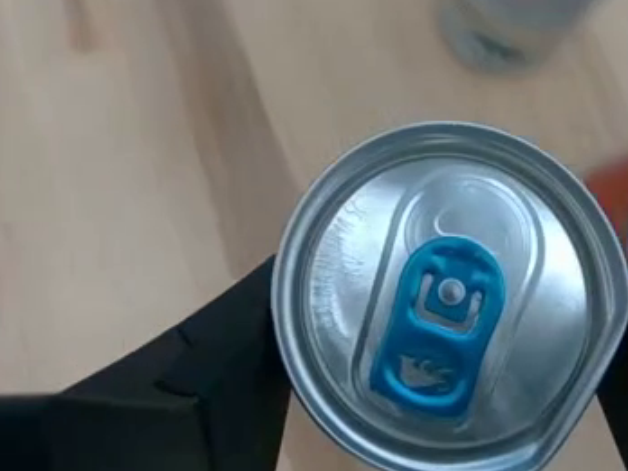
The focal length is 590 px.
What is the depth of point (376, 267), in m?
0.089
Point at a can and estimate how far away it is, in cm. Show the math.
Pixel: (453, 286)
Endpoints: (365, 461), (525, 141)
Size in pixels = sqrt((525 - 365)^2 + (461 - 141)^2) = 358 px
Actual size: about 5.3 cm
Depth = focal length * actual size / size in pixels = 590 * 5.3 / 358 = 8.7 cm
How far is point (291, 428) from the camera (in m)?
0.258
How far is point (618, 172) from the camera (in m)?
0.204
